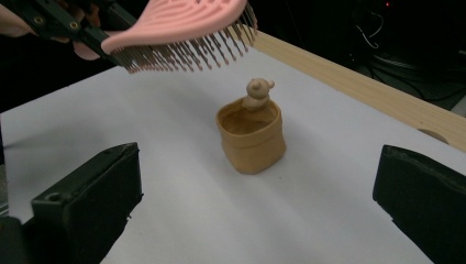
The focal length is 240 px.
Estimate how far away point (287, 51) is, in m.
0.56
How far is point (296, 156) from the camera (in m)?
0.33
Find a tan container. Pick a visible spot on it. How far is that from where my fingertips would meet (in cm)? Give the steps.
Where the fingertips would meet: pixel (251, 145), depth ~ 11.2 cm
Tan container: pixel (253, 141), depth ~ 26.6 cm
Forward = object depth - fingertip depth = 26.6 - 11.2 = 15.4 cm
Right of the fingertips ~ 1.4 cm
Down from the fingertips ~ 0.4 cm
Straight-line distance = sqrt(forward**2 + right**2 + down**2) = sqrt(15.4**2 + 1.4**2 + 0.4**2) = 15.5 cm
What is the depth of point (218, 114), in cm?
28.7
